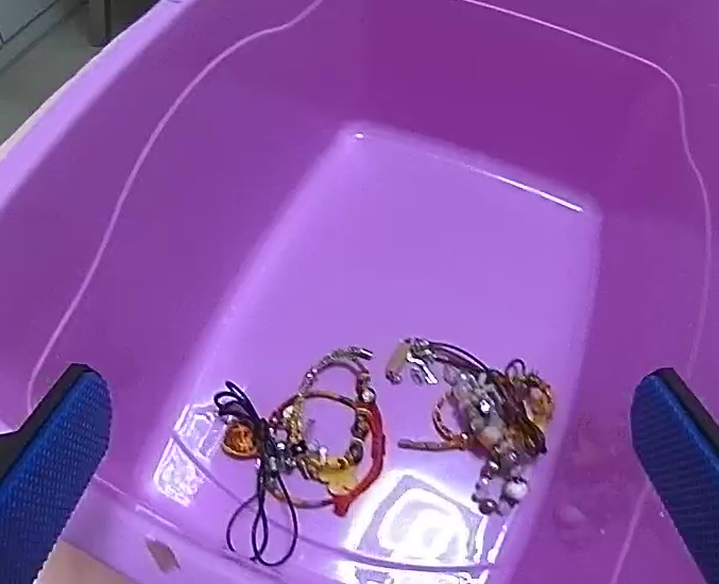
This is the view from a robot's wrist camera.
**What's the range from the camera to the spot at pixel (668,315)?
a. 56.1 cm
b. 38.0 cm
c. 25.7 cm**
c

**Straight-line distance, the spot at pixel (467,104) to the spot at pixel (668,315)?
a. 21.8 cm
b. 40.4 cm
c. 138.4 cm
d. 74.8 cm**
a

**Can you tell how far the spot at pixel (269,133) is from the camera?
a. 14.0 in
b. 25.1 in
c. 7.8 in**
a

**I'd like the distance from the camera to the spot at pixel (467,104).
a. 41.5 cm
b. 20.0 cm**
a

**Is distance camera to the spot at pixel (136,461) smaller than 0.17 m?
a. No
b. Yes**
a

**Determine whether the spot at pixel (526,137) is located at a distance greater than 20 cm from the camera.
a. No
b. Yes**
b

